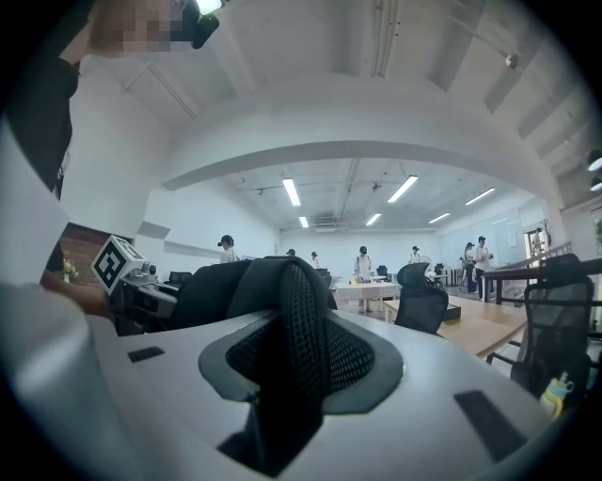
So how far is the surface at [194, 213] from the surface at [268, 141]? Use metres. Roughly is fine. 1.8 m.
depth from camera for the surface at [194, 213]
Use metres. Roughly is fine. 2.1 m.
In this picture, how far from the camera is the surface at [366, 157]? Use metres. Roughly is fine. 1.2 m.
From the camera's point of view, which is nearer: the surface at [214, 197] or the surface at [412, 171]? The surface at [214, 197].
